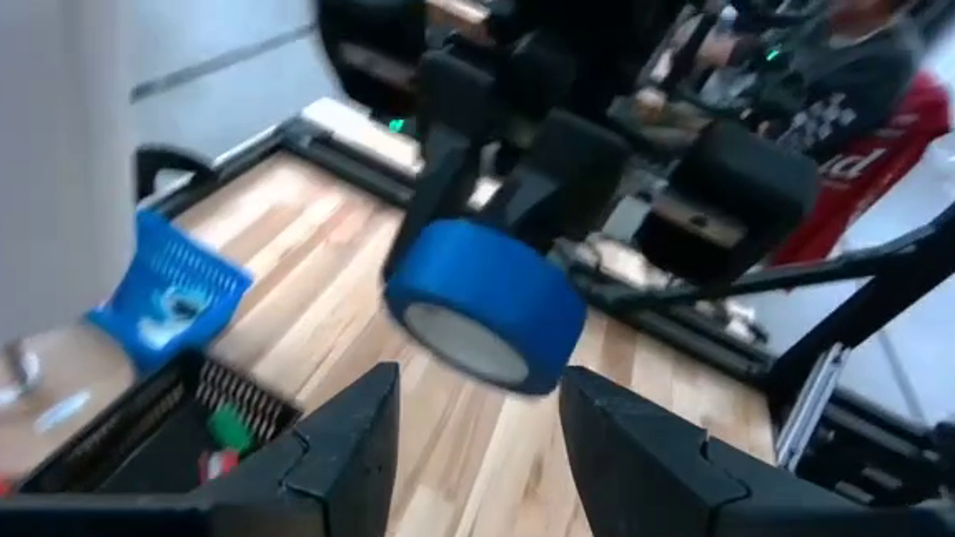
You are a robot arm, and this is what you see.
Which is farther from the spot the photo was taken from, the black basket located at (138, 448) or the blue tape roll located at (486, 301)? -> Probably the black basket.
